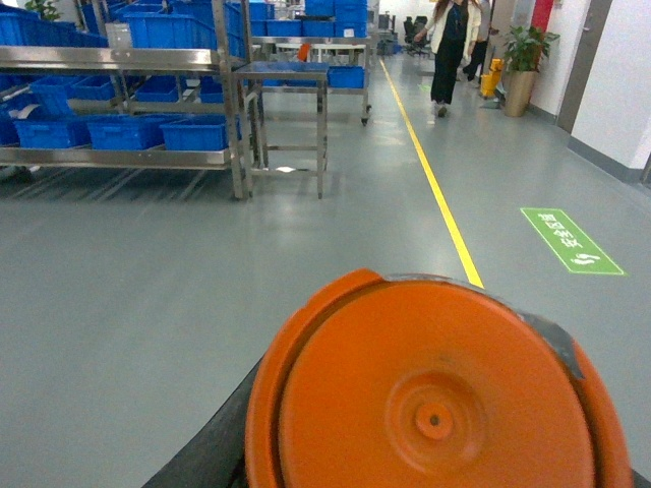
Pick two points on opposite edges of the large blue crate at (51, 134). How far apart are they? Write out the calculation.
True size ≈ 18.0 cm
Opposite edges: (51, 117), (52, 148)
Size in the image = √((52 − 51)² + (148 − 117)²) = 31 px
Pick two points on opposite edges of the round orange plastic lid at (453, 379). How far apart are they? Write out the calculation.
True size ≈ 5.6 cm
Opposite edges: (256, 379), (570, 379)
Size in the image = 570 − 256 = 314 px
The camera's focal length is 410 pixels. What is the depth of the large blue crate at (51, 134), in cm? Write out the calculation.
Distance from the camera = focal length × true size / size in the image = 410 × 18.0 / 31 = 238.1 cm
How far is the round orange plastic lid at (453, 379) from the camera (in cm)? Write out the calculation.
Distance from the camera = focal length × true size / size in the image = 410 × 5.6 / 314 = 7.3 cm
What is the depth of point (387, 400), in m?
0.074
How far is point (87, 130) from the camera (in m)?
2.632
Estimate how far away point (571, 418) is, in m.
0.068
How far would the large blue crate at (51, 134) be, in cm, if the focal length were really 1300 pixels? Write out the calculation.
Distance from the camera = focal length × true size / size in the image = 1300 × 18.0 / 31 = 754.8 cm
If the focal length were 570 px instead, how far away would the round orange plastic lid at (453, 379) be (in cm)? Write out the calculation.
Distance from the camera = focal length × true size / size in the image = 570 × 5.6 / 314 = 10.2 cm
